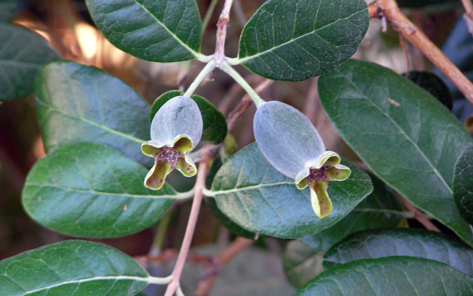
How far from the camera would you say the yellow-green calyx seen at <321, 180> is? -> ~16.7 cm
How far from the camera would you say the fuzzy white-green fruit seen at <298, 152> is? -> ~16.4 cm
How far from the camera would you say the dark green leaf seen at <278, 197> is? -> ~18.7 cm
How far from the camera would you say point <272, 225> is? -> ~18.6 cm
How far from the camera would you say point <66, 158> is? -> ~21.0 cm
